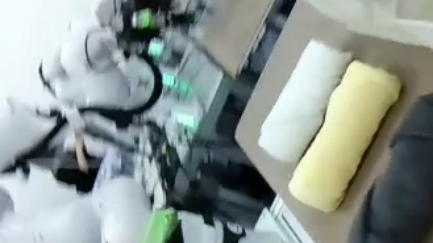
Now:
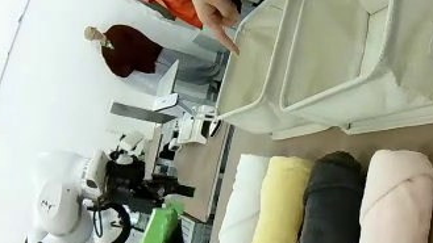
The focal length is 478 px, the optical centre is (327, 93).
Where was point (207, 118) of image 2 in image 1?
out of view
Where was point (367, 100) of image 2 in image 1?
out of view
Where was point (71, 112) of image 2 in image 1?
out of view
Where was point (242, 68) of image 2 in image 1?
out of view
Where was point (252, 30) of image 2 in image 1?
out of view
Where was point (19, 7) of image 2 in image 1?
out of view
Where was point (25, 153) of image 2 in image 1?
out of view
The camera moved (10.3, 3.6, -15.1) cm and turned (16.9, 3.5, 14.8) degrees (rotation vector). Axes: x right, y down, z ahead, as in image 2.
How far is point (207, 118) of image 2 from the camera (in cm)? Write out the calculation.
Same point in image 1: out of view, so can't triangulate
Estimated depth ≈ 235.7 cm
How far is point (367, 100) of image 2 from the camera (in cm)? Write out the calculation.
Same point in image 1: out of view, so can't triangulate
Estimated depth ≈ 54.0 cm
